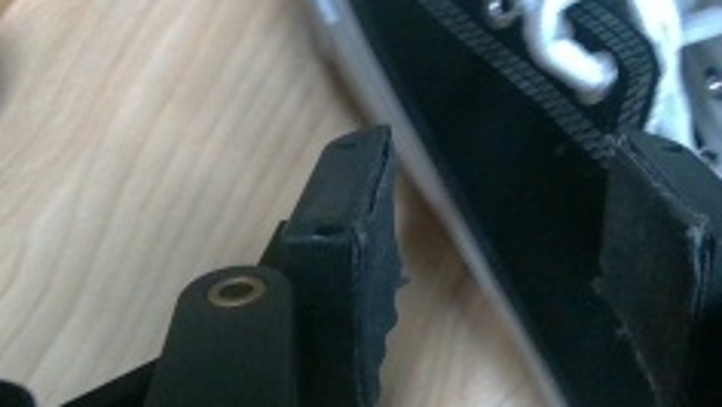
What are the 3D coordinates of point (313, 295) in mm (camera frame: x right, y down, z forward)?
(-5, 10, 78)

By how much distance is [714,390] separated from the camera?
76mm

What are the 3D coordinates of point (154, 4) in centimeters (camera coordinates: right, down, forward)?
(-6.3, -6.1, 20.9)

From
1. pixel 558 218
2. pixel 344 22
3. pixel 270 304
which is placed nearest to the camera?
pixel 270 304

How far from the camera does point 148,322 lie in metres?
0.19

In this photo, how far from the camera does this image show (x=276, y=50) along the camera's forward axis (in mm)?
203

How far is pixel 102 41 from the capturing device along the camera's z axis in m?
0.21

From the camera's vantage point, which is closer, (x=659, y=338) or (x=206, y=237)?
(x=659, y=338)

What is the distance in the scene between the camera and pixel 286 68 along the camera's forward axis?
20.1cm

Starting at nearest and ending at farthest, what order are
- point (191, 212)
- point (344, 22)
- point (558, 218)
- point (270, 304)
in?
point (270, 304) < point (558, 218) < point (344, 22) < point (191, 212)

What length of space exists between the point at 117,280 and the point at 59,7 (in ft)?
0.29

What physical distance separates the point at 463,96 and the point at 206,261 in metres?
0.09

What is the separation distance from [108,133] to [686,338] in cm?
17.2

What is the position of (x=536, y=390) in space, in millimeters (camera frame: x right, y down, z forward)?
(47, 49, 175)

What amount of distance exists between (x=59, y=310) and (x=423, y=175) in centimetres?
10.5

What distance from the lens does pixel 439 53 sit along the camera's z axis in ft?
0.52

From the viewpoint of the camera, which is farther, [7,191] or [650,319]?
[7,191]

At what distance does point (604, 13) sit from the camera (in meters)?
0.12

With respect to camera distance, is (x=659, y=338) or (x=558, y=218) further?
(x=558, y=218)

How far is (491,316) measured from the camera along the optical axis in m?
0.18

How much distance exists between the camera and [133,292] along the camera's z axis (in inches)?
7.48

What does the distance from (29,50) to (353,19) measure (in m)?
0.10
